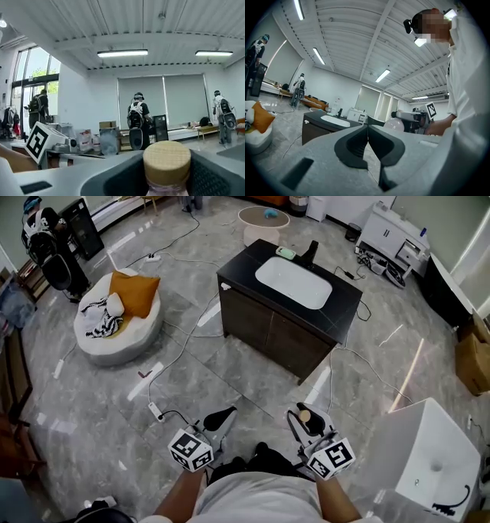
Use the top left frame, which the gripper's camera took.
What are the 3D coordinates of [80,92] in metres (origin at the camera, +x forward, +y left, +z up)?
(4.903, 1.651, 0.205)

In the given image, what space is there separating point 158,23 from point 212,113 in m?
4.081

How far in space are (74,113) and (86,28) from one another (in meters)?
3.314

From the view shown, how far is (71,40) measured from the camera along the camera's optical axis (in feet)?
9.307

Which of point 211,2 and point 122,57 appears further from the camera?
point 122,57

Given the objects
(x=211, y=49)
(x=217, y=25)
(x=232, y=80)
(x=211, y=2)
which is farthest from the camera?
(x=232, y=80)

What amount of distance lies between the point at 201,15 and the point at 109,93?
388.6cm

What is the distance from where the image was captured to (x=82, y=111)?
4.816m

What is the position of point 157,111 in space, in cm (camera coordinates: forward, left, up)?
(445.2, -130.5, -53.3)

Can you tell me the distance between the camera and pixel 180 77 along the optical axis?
4372 millimetres

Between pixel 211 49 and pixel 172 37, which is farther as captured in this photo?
pixel 211 49

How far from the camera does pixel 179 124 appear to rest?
424.1 centimetres

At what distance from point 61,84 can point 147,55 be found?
3.679 meters

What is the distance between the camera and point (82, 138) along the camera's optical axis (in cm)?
398.9

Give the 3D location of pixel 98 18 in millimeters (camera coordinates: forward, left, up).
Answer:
(2190, 560, 1521)

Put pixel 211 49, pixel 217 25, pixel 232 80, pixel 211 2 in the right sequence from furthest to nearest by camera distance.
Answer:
pixel 232 80
pixel 211 49
pixel 217 25
pixel 211 2

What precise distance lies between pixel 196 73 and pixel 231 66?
1.608 meters

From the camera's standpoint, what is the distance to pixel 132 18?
83.79 inches

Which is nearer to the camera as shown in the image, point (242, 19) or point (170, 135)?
point (242, 19)

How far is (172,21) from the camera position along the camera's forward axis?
6.713 feet

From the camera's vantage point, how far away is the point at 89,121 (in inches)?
186.27

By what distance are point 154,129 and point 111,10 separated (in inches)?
126.45

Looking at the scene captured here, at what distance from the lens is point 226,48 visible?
2641 millimetres
